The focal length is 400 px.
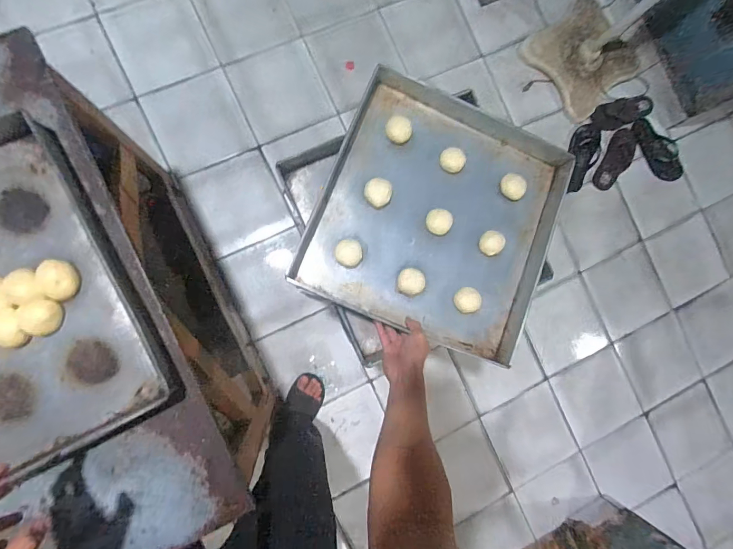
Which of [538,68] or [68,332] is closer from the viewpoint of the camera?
[68,332]

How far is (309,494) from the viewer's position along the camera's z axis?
802mm

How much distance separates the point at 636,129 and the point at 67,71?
202.4cm

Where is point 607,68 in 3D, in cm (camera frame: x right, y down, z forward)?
(92.7, -79.3, 153.7)

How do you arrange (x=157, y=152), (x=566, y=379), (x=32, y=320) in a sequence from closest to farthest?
(x=32, y=320) → (x=157, y=152) → (x=566, y=379)

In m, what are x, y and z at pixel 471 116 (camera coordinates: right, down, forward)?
(0.224, -0.338, 0.856)

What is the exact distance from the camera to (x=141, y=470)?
60.6 centimetres

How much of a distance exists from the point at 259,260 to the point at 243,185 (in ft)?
0.90

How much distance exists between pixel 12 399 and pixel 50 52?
1.20m

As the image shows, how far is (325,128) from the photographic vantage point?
138.1 centimetres

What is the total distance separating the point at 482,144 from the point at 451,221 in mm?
191

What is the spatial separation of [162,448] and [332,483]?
0.88m

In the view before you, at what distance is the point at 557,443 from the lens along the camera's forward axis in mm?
1430

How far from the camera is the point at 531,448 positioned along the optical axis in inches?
56.39

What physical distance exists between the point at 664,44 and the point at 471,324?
1570 millimetres

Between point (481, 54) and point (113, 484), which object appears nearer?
point (113, 484)

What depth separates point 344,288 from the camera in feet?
2.56

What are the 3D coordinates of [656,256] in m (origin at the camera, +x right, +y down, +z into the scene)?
(1.146, -0.072, 1.582)

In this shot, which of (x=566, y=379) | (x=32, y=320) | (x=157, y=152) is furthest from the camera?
(x=566, y=379)

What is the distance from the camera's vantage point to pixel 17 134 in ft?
1.89

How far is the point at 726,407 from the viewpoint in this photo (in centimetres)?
153.7

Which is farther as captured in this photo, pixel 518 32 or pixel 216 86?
pixel 518 32

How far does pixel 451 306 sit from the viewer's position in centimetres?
81.4
